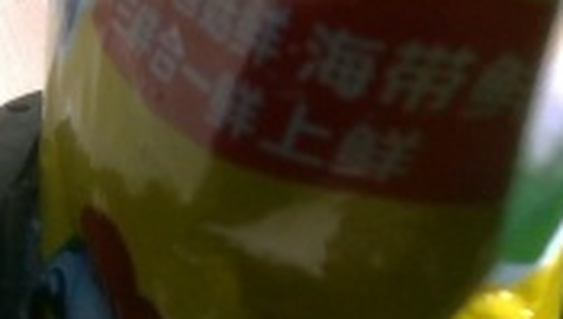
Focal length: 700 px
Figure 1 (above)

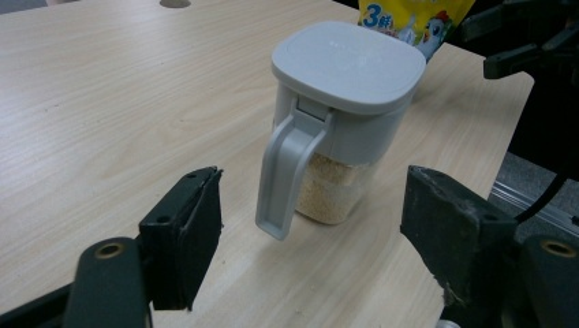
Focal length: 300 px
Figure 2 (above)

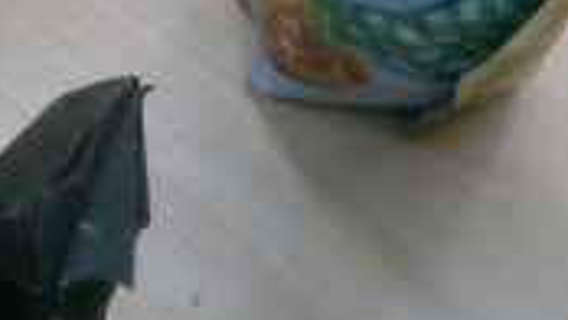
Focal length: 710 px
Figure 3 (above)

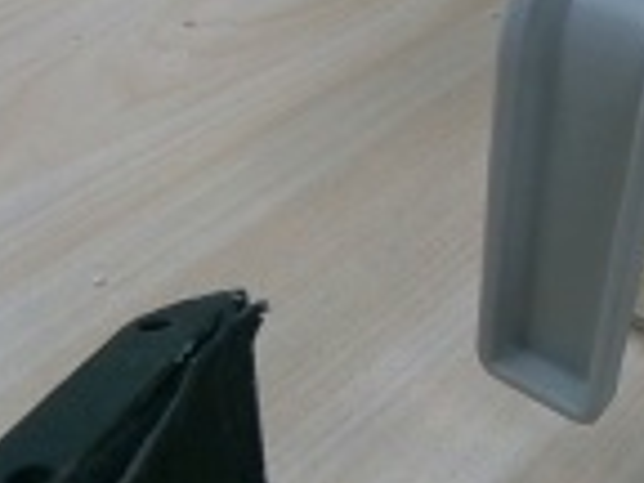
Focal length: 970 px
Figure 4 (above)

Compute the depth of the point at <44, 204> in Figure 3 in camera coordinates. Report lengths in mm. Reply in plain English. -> The camera depth at the point at <44, 204> in Figure 3 is 67 mm.
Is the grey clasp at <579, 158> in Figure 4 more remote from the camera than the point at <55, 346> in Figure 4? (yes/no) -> No.
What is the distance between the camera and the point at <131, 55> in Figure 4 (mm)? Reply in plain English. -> The camera is separated from the point at <131, 55> in Figure 4 by 262 mm.
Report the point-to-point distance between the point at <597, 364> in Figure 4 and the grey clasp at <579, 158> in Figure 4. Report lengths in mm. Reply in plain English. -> The Euclidean distance from the point at <597, 364> in Figure 4 to the grey clasp at <579, 158> in Figure 4 measures 32 mm.
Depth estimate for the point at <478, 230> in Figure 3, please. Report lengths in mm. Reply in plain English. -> The camera sees the point at <478, 230> in Figure 3 at a depth of 159 mm.
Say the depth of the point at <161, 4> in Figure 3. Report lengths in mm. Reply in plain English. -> The estimated depth of the point at <161, 4> in Figure 3 from the camera is 190 mm.
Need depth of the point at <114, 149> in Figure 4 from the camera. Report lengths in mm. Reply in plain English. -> Measured from the camera, the point at <114, 149> in Figure 4 is 237 mm away.
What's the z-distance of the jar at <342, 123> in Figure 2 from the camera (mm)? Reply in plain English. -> The estimated depth of the jar at <342, 123> in Figure 2 from the camera is 148 mm.
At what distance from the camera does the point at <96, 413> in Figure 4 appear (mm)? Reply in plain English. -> Measured from the camera, the point at <96, 413> in Figure 4 is 80 mm away.
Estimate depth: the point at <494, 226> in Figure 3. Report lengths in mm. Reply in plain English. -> Looking through the camera, the point at <494, 226> in Figure 3 is about 160 mm away.
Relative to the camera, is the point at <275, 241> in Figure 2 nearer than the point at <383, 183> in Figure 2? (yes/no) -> Yes.
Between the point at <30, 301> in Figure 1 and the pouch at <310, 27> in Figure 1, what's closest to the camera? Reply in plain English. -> Comparing how far the point at <30, 301> in Figure 1 and the pouch at <310, 27> in Figure 1 are from the camera, the nearer is the pouch at <310, 27> in Figure 1.
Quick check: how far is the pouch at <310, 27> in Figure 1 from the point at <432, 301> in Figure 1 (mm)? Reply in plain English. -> The 3D distance between the pouch at <310, 27> in Figure 1 and the point at <432, 301> in Figure 1 comes to 22 mm.
